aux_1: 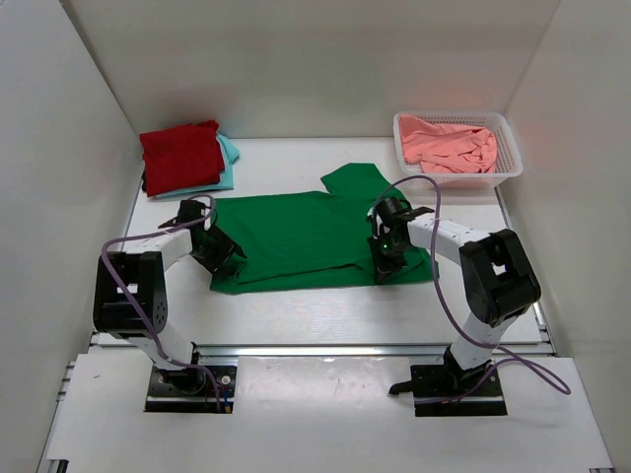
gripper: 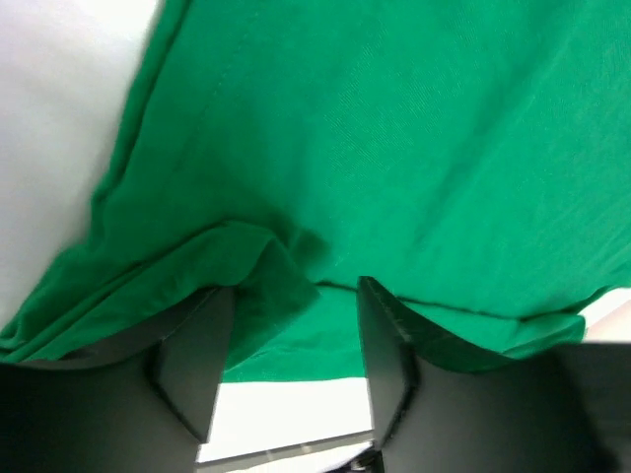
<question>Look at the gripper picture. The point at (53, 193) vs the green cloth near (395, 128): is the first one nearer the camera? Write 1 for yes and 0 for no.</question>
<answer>1</answer>
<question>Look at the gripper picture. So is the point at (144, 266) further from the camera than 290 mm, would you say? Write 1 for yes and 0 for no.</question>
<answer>0</answer>
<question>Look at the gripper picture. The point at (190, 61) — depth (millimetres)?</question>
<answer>89</answer>
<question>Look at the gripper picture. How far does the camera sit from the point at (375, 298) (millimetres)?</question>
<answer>115</answer>
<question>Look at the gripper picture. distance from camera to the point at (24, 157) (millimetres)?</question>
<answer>90</answer>
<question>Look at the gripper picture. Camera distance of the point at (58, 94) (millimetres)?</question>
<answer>83</answer>
